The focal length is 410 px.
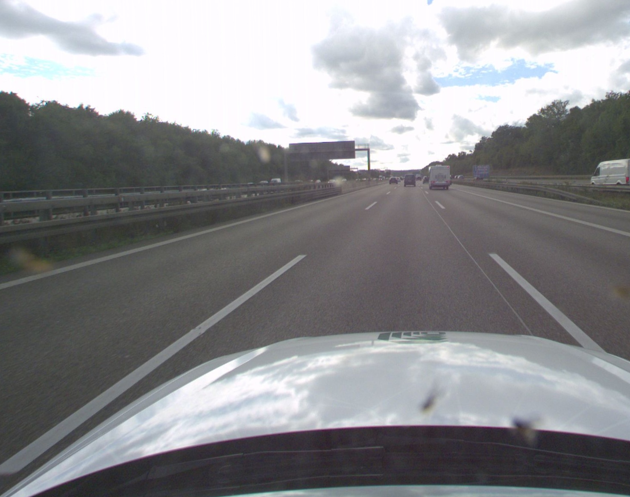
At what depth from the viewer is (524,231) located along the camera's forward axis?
1040 centimetres

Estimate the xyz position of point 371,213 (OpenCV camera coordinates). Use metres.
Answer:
(2.47, -1.45, 17.58)

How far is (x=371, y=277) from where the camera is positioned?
6419 millimetres

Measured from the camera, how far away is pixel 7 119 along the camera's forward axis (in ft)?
207

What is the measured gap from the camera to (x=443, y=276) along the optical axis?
6.15 metres

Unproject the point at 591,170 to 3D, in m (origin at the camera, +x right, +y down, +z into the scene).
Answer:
(45.57, -11.96, 59.94)

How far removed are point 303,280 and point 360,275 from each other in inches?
34.2

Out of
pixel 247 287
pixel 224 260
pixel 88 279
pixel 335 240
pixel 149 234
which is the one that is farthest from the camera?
pixel 149 234

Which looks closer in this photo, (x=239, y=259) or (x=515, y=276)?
(x=515, y=276)

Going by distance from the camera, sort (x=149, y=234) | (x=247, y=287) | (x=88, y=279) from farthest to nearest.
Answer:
1. (x=149, y=234)
2. (x=88, y=279)
3. (x=247, y=287)

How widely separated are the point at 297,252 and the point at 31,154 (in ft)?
226

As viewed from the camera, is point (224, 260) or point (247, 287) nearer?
point (247, 287)

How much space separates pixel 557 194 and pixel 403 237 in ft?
65.0

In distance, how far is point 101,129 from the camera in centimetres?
8576

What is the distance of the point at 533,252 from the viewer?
25.3 feet

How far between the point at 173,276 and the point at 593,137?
7332 cm

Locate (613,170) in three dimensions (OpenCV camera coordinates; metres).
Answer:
(22.89, -5.56, 27.49)

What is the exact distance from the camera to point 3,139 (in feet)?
213

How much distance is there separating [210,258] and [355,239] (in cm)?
332

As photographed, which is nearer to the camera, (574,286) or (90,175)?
(574,286)

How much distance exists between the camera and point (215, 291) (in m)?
6.18

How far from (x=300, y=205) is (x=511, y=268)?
1810 cm

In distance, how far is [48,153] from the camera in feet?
234
